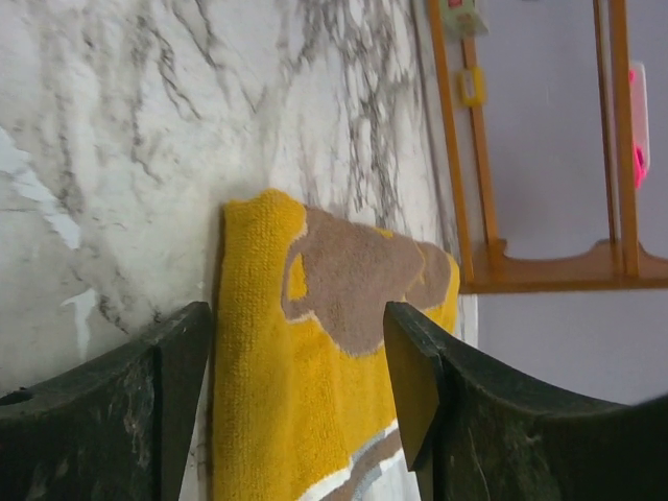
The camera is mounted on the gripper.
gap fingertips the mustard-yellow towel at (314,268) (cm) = 4
